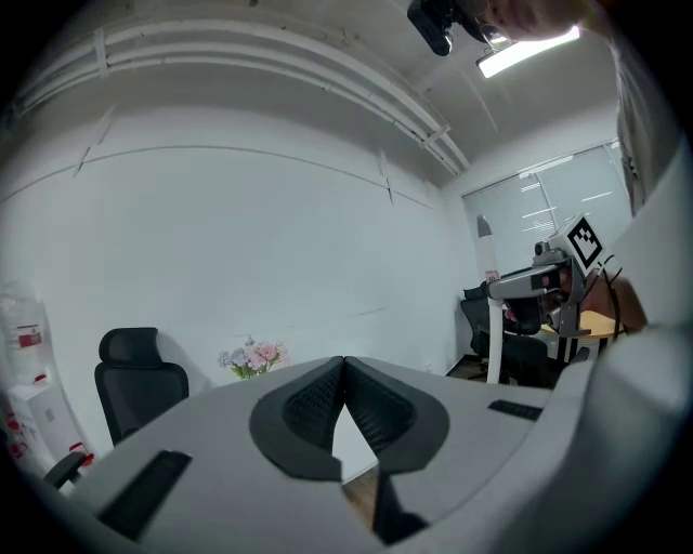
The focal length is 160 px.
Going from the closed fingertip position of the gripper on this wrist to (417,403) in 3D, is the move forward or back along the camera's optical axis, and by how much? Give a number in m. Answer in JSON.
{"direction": "back", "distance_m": 0.062}

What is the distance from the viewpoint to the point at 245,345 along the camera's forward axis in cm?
50.9

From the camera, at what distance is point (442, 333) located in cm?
152.7

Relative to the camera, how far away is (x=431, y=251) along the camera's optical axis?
62.61 inches

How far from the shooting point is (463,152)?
1687 millimetres

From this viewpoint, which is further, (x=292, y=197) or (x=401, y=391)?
(x=292, y=197)

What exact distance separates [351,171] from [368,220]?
42.9 centimetres

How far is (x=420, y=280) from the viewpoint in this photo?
1.413 metres

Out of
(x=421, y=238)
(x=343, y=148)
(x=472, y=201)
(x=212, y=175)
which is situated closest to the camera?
(x=212, y=175)

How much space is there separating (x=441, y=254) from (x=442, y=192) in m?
1.109

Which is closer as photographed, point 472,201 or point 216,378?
point 216,378

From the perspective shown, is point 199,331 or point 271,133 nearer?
point 199,331

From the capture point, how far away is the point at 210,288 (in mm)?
608

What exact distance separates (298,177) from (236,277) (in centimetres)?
69.7

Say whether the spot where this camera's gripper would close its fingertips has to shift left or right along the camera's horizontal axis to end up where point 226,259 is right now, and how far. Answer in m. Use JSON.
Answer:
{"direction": "left", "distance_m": 0.552}

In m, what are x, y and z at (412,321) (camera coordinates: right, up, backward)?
(0.567, -0.381, -1.280)

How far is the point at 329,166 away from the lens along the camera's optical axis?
105.3 cm

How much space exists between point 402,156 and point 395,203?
0.908 metres

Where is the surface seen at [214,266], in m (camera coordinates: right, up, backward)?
(-0.586, 0.044, -0.628)

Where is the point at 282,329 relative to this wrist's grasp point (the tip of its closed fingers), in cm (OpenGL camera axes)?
(-31.6, -21.1, -65.2)

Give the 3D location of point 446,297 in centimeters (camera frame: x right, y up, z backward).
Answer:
(115.0, -23.2, -165.0)

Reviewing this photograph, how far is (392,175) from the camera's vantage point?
1.459 m

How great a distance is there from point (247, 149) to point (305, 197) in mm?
479

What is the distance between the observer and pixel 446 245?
6.012 feet

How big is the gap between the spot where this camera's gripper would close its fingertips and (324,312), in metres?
0.808

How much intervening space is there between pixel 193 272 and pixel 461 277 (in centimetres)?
256.4

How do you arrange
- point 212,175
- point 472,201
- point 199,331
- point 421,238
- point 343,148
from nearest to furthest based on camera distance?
point 199,331
point 212,175
point 343,148
point 421,238
point 472,201
